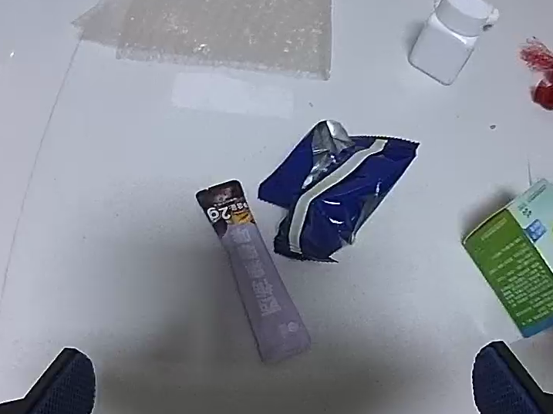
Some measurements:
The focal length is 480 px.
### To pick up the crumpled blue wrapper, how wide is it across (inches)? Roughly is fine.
I'd put it at 2 inches.

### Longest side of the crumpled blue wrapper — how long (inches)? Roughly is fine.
I make the crumpled blue wrapper about 3 inches.

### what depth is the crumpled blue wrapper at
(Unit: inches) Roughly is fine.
That's 10 inches.

